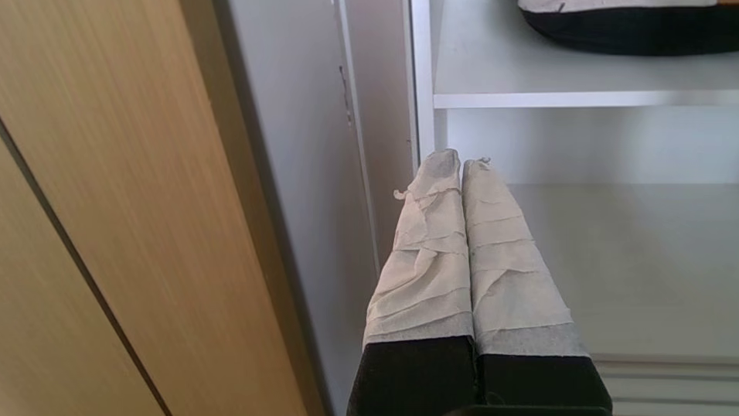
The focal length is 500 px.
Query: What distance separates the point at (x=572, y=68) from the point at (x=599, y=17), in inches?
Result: They're about 2.5 in apart.
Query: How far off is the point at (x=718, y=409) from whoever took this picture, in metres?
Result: It's roughly 0.730 m from the lens.
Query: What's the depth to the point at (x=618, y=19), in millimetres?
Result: The point at (x=618, y=19) sits about 444 mm away.
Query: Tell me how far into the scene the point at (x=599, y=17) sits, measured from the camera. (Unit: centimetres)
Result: Roughly 44.4 cm.
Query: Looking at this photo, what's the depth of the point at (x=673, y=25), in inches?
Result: Approximately 17.4 in.
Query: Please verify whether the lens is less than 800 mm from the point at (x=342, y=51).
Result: yes
